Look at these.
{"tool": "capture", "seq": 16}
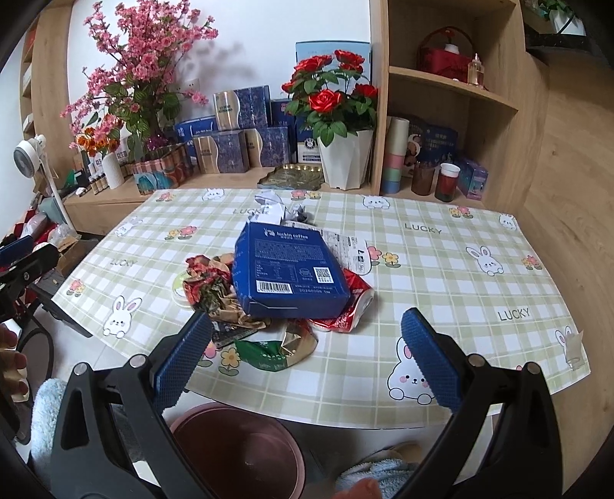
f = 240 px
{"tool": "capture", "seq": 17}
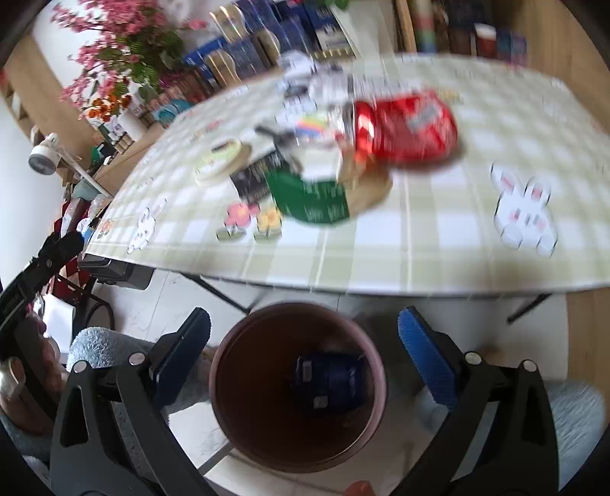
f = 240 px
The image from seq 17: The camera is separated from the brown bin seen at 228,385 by 12.7 inches.
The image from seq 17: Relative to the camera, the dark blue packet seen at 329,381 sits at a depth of 16.3 inches.
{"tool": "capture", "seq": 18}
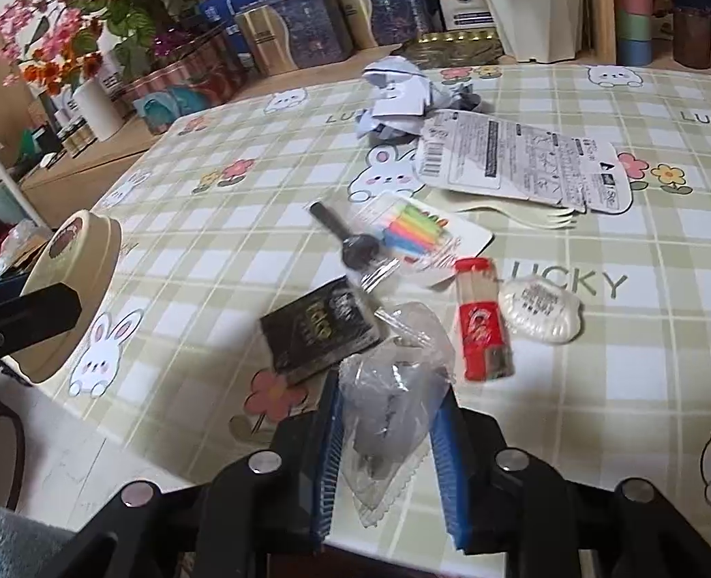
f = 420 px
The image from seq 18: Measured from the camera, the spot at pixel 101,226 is 6.5 inches away.
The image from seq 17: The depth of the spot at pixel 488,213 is 5.9 inches.
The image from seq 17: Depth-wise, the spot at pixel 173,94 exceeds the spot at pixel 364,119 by 17.4 inches.
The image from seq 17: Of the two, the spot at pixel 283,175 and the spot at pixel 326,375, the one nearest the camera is the spot at pixel 283,175.
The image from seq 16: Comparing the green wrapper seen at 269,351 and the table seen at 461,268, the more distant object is the table.
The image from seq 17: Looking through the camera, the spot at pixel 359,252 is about 6.8 inches away.
